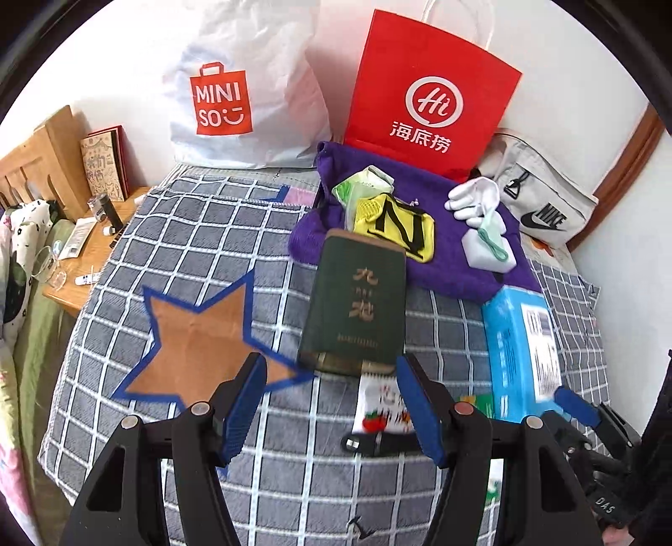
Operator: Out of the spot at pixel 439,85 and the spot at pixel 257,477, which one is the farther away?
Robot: The spot at pixel 439,85.
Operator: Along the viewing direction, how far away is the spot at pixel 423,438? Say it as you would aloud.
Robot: Seventy-five millimetres.
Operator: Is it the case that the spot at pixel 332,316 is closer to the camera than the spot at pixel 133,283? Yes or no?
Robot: Yes.
